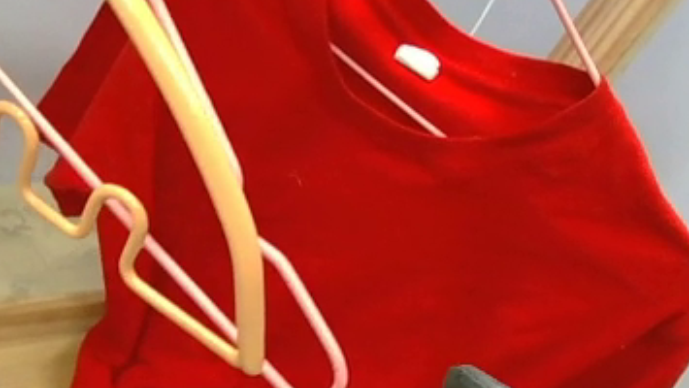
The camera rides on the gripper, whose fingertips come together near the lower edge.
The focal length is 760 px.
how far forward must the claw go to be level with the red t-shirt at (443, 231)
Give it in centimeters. 24.8
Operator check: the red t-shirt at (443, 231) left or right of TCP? right
